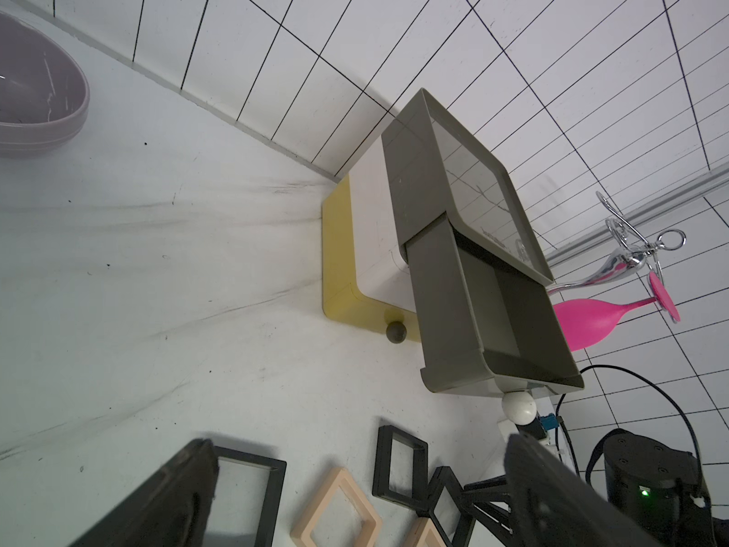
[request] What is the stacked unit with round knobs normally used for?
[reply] It is used for storing small items in its drawers.
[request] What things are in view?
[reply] Drawer unit, bowl, goblet, metal scissor-like tools, black and wooden frames, robot arm parts
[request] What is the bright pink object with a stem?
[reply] A goblet
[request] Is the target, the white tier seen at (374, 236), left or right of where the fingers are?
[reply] Right
